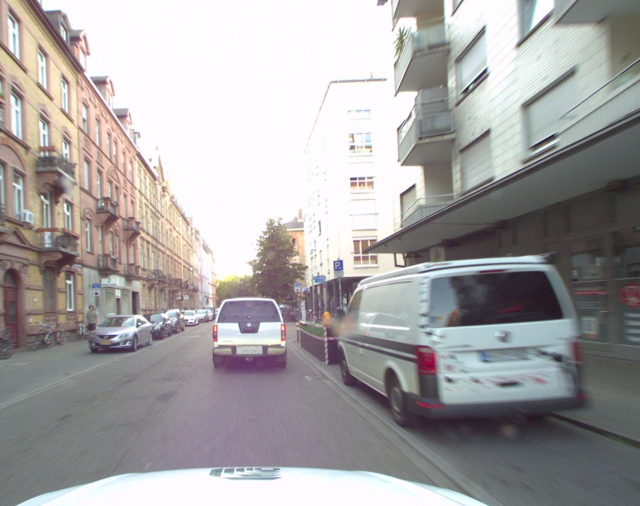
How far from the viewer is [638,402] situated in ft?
20.4

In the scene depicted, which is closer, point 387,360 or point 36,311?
point 387,360

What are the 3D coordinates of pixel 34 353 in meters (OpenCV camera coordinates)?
(-11.37, 3.85, 15.13)

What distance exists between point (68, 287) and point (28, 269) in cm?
480

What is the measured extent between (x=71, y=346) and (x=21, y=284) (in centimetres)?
370

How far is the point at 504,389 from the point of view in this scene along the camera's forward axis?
4.95 meters

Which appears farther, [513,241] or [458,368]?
[513,241]

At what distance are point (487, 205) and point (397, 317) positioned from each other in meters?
6.68

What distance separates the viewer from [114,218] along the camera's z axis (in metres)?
27.2

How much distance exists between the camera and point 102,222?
25.6 metres

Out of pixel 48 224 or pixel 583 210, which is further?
pixel 48 224

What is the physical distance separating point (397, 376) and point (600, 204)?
6.92 m

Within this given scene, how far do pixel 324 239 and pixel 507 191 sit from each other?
28.8 metres

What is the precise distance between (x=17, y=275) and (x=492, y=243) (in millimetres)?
17262

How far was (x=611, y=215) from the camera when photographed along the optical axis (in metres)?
9.72

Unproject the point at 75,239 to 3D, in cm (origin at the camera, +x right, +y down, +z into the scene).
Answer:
(-1216, -76, 1976)

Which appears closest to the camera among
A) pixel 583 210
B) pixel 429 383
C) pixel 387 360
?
pixel 429 383

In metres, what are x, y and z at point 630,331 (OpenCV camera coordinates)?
(5.63, 1.52, 9.22)

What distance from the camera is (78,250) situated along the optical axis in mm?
22171

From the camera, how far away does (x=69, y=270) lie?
20.9 meters

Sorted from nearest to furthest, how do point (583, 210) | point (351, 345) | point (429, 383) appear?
point (429, 383)
point (351, 345)
point (583, 210)

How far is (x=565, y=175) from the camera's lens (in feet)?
30.1

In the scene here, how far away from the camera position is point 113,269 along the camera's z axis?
2581 centimetres
